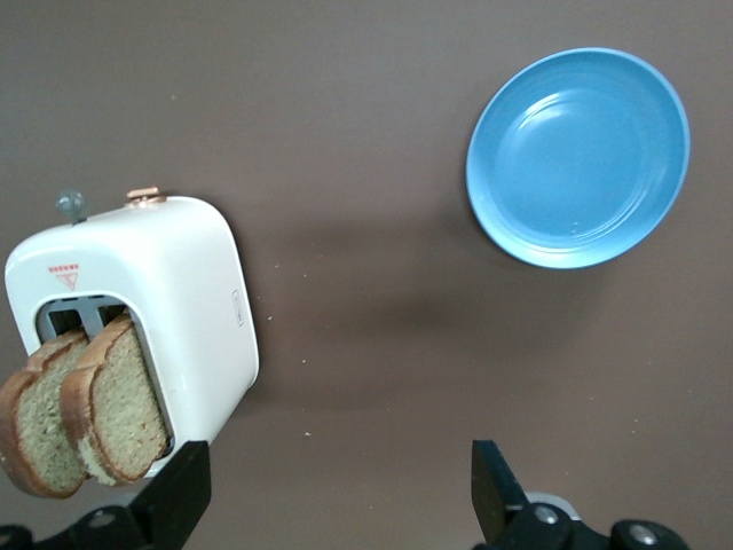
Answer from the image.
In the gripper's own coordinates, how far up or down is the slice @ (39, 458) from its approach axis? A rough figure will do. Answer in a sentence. The gripper should go 7cm down.
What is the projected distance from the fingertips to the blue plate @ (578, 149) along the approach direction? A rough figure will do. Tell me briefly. Still 27cm.
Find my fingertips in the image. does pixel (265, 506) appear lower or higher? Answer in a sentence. In the image, pixel (265, 506) appears lower than the fingertips.
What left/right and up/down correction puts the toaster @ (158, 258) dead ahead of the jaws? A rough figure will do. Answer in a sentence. Slide 15cm to the left and 6cm up.
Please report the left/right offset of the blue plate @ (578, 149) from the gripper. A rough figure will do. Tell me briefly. About 21cm to the right.
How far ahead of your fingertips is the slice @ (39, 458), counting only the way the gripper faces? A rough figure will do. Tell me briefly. About 13cm along the axis.
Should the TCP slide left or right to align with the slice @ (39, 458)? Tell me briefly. Looks like left.
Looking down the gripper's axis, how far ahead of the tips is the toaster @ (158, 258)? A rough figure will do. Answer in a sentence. That'd be 18cm.
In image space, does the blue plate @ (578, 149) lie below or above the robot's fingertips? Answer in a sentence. The blue plate @ (578, 149) appears above the robot's fingertips in the image.
